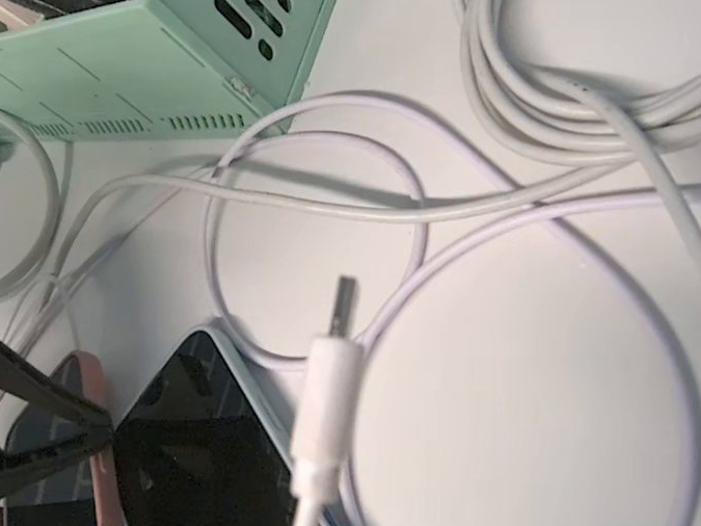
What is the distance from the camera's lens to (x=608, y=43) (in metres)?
0.244

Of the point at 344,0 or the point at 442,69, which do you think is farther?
the point at 344,0

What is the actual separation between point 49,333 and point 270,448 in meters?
0.175

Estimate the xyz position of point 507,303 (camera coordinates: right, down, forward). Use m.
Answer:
(0.047, 0.011, 0.226)

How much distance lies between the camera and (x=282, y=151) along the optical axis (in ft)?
1.022

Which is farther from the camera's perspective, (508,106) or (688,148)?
(508,106)

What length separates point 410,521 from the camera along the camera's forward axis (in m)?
0.214

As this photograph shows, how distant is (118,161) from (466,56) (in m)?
0.210

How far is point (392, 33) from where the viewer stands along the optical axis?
0.998 ft

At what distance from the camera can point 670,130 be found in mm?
216

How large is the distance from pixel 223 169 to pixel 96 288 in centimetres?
9.0

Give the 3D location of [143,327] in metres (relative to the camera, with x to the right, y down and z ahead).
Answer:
(-0.096, 0.028, 0.315)

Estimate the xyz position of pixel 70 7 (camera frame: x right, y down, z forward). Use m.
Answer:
(-0.123, -0.104, 0.290)

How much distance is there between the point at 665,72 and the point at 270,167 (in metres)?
0.158

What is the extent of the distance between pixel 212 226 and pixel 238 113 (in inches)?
1.95

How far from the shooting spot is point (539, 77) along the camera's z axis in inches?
9.60

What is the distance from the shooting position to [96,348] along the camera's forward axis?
328mm

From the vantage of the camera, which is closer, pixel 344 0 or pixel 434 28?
pixel 434 28

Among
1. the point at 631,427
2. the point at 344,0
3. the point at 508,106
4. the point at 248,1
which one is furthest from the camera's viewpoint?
the point at 344,0

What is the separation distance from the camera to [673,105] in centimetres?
21.5

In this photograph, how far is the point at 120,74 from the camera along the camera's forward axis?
12.25 inches

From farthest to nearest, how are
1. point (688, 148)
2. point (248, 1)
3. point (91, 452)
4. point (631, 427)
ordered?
point (248, 1)
point (91, 452)
point (688, 148)
point (631, 427)

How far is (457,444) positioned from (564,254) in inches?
2.48
